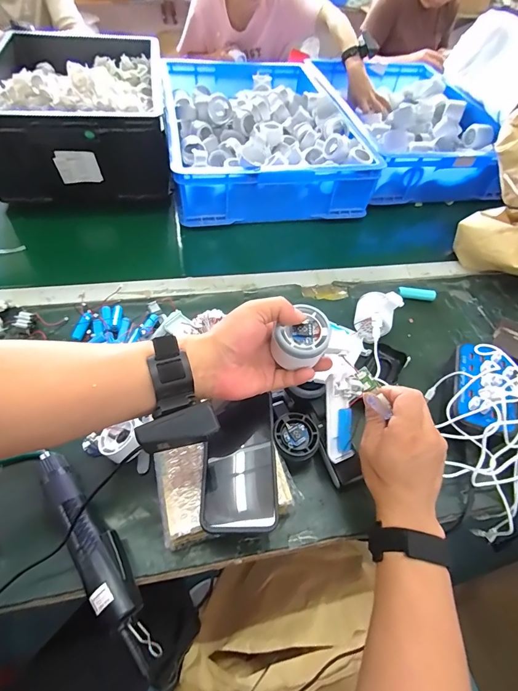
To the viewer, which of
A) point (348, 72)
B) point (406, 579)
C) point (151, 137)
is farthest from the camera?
point (348, 72)

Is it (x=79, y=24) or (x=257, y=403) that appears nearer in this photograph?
(x=257, y=403)

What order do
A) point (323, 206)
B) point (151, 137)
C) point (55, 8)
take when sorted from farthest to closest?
1. point (55, 8)
2. point (323, 206)
3. point (151, 137)

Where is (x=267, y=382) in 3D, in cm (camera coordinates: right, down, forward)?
(0.9, 4.0, 38.5)

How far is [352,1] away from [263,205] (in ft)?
7.274

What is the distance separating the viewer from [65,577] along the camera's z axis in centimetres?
36.7

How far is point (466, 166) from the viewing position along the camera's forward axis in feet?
2.540

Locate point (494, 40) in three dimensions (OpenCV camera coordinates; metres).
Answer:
(0.630, -0.816, 0.955)

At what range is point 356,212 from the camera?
2.537ft

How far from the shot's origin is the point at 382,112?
1.022m

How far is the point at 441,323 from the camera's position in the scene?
62.3 cm

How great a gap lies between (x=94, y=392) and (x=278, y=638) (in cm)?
55.2

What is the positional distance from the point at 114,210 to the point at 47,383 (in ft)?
1.918

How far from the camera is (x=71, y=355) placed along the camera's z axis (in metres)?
0.294

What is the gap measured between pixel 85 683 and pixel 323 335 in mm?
523

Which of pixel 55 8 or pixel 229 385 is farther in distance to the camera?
pixel 55 8

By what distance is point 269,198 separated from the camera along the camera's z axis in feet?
2.340

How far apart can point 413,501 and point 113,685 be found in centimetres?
45.6

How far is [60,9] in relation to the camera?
3.873 feet

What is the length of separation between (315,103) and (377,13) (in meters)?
1.004

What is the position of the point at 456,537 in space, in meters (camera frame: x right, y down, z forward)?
(0.525, 0.511, 0.951)

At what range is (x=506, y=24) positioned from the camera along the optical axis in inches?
36.89

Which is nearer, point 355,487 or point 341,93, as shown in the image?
point 355,487
